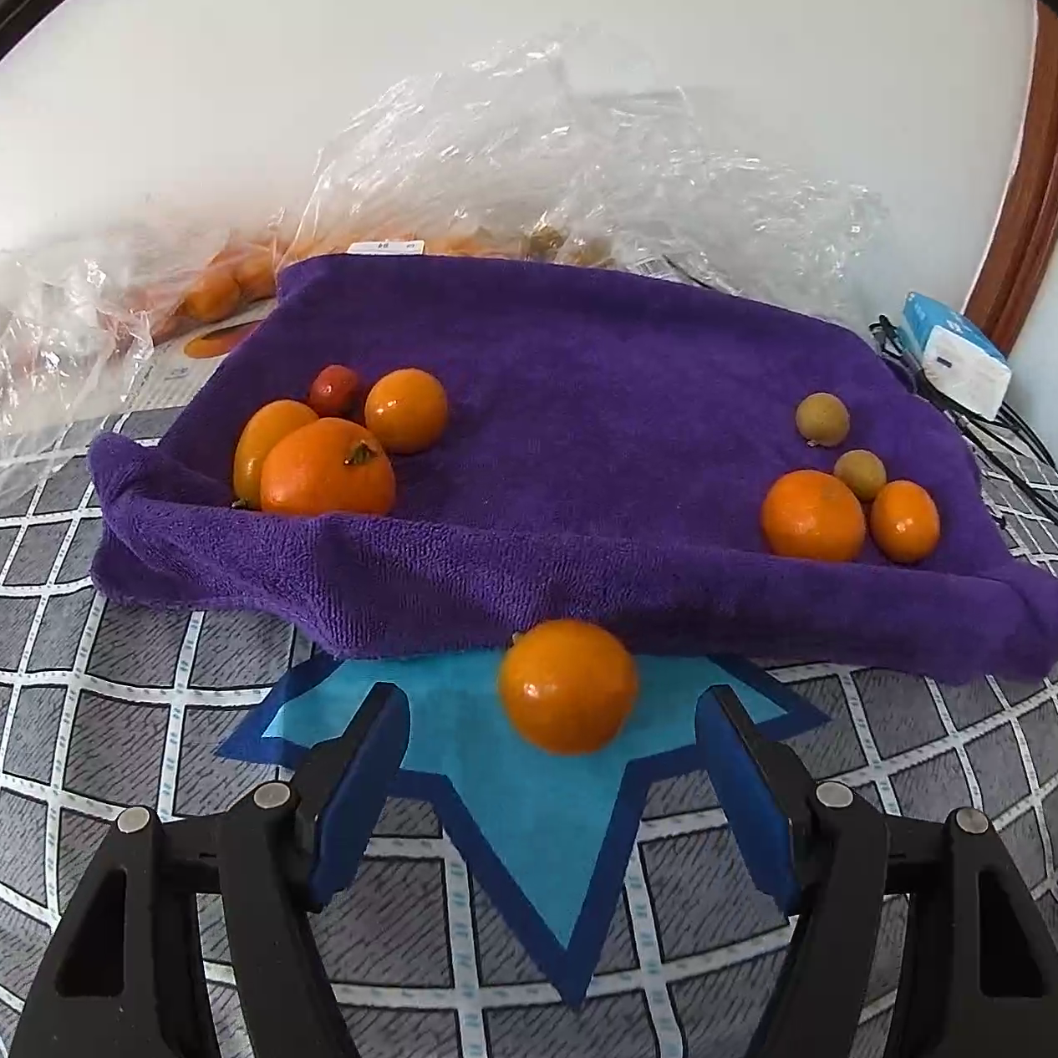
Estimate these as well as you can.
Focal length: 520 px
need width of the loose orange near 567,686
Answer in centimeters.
3.3
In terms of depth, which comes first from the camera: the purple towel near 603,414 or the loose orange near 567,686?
loose orange
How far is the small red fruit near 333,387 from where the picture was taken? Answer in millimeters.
183
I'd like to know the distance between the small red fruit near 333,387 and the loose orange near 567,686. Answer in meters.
0.149
